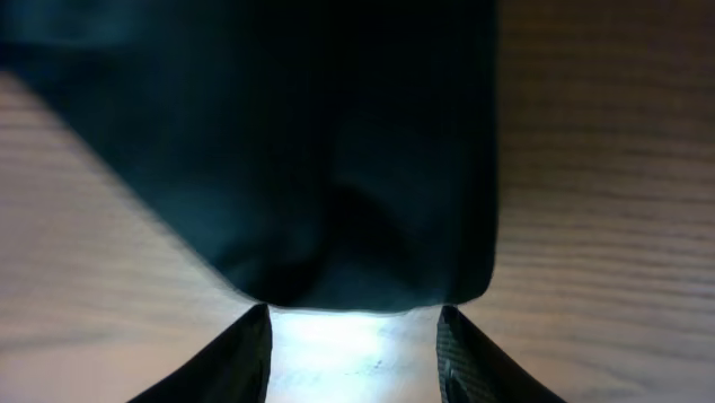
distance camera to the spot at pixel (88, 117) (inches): 3.6
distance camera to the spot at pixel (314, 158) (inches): 3.5
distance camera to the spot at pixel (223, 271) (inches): 4.4
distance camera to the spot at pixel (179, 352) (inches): 5.4
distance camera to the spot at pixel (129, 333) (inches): 5.2
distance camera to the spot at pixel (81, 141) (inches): 3.7
